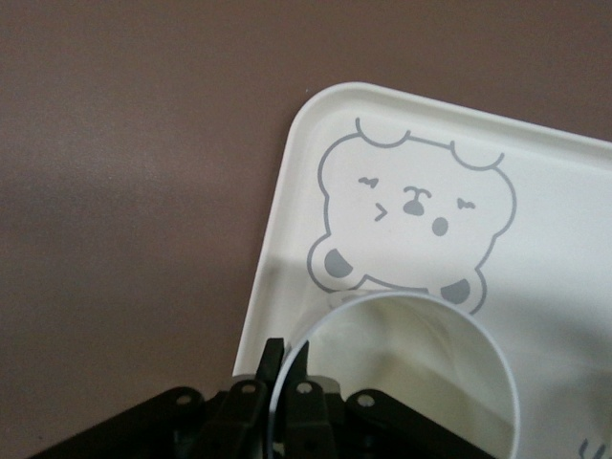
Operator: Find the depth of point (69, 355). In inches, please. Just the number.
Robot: 7.6
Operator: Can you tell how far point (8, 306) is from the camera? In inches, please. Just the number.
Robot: 7.6
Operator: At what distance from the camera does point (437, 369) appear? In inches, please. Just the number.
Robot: 6.8
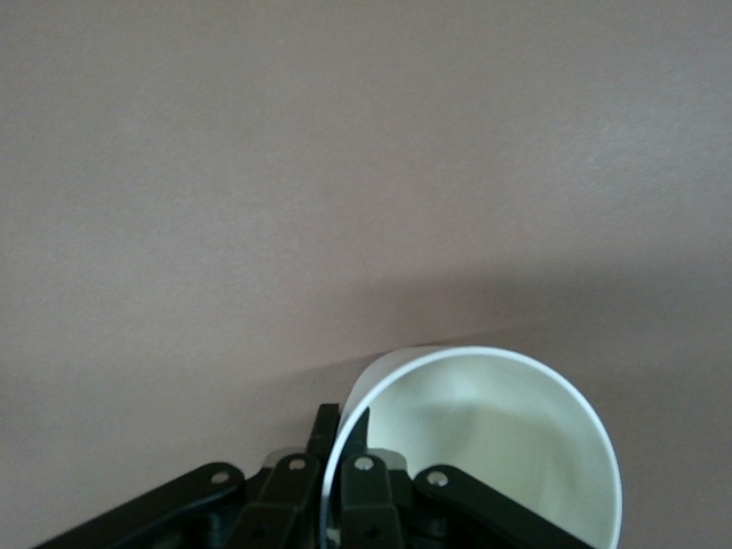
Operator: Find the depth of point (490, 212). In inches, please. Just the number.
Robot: 7.4
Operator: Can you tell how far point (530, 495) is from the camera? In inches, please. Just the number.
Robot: 6.4
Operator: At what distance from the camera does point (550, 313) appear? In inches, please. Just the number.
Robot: 7.4
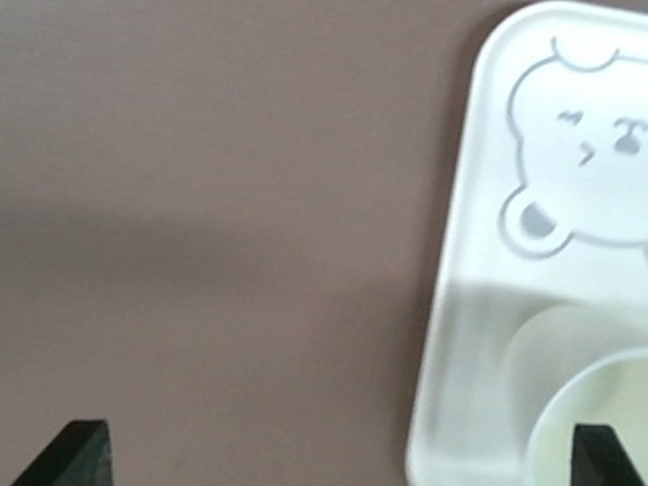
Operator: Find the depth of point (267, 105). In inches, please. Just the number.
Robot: 12.3
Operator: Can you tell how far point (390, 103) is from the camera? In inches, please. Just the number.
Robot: 12.2
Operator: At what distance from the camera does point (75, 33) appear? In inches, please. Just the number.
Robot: 12.1
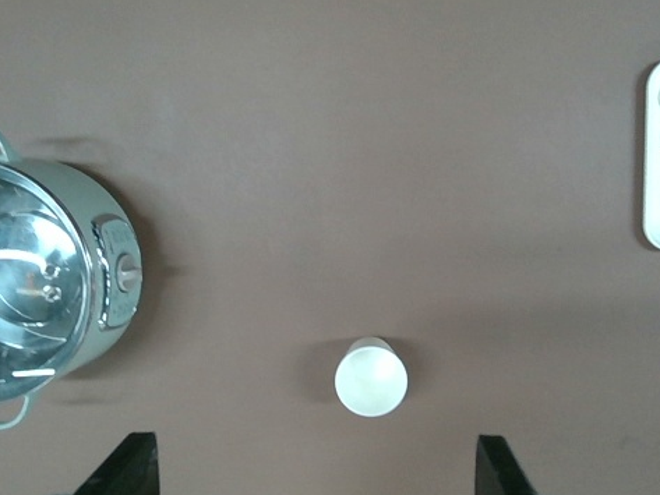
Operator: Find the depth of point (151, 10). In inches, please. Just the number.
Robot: 24.9
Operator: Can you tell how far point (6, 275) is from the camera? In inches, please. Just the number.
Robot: 22.3
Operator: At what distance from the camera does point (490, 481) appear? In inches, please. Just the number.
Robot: 5.2
